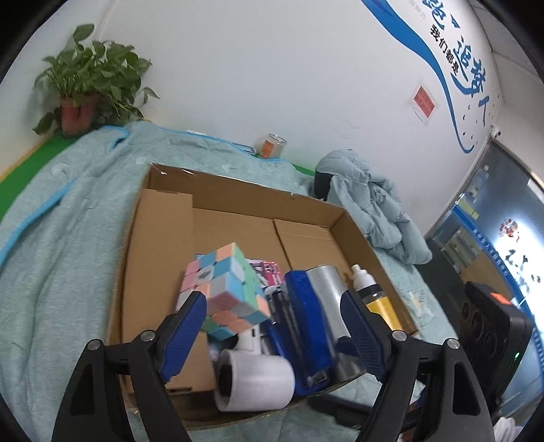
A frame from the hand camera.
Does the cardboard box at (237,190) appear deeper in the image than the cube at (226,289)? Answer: Yep
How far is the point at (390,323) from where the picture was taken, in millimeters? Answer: 256 mm.
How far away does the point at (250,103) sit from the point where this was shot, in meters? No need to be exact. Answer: Depth: 0.70 m.
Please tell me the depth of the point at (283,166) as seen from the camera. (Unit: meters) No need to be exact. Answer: It's about 0.78 m away.
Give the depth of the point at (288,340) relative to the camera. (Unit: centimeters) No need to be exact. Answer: I'd estimate 20 cm.
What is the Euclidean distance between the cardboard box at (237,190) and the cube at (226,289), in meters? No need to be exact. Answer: roughly 0.27 m
